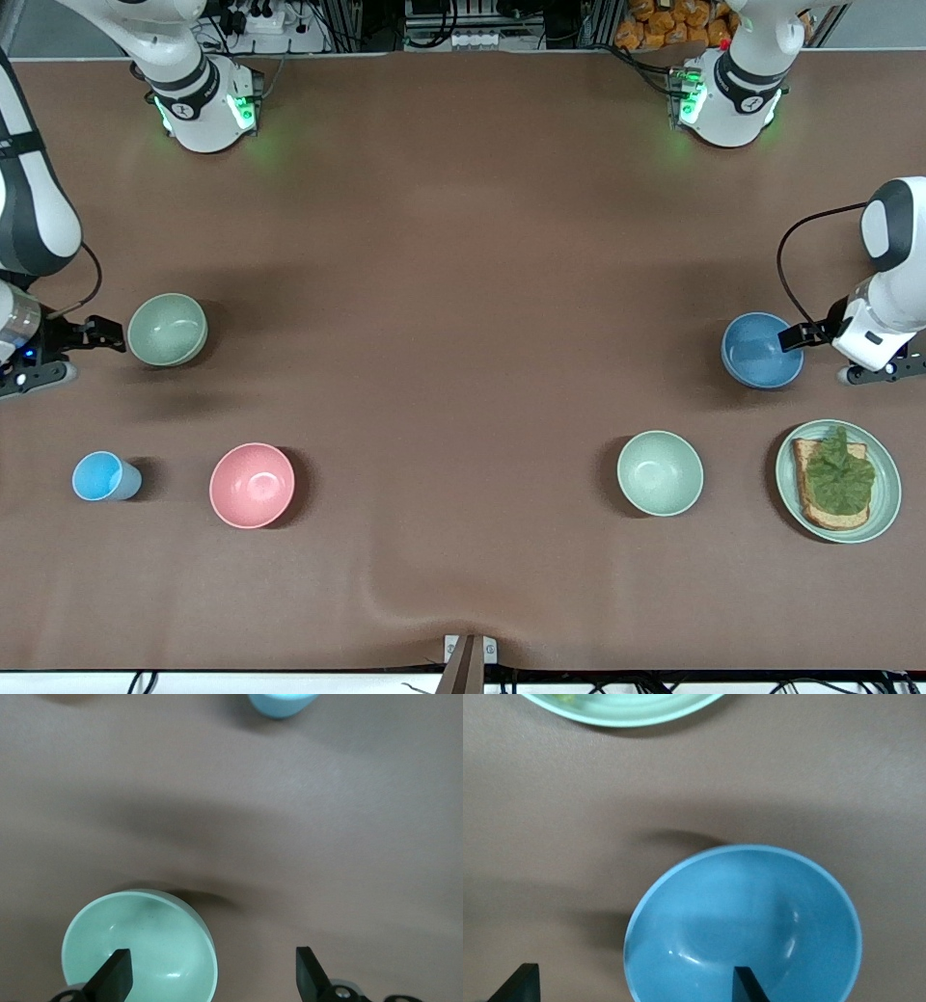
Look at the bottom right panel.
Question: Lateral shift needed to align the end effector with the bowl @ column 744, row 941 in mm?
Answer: right: 74

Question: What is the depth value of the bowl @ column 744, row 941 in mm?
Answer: 240

